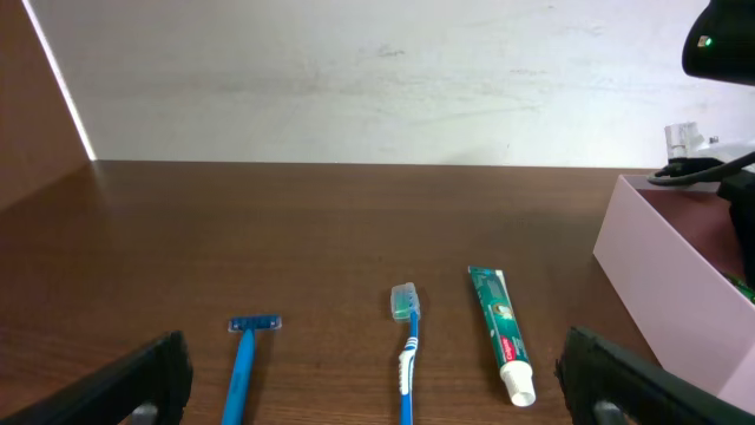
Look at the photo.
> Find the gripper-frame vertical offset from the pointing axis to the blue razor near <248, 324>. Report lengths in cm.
down 15.6 cm
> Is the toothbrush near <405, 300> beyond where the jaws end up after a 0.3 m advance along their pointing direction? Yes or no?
no
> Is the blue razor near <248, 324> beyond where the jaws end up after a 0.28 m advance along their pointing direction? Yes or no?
no
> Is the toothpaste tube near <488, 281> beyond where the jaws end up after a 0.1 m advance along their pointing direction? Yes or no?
yes
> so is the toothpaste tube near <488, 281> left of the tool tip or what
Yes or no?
no
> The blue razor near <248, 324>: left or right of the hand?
left
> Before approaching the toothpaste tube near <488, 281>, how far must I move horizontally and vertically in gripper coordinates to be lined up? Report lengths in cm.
right 10.2 cm / down 14.1 cm
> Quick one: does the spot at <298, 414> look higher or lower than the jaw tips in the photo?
lower
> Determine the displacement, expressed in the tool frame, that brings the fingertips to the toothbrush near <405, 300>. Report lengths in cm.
right 2.3 cm / down 14.8 cm / forward 20.2 cm
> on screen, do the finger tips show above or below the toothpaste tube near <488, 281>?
below
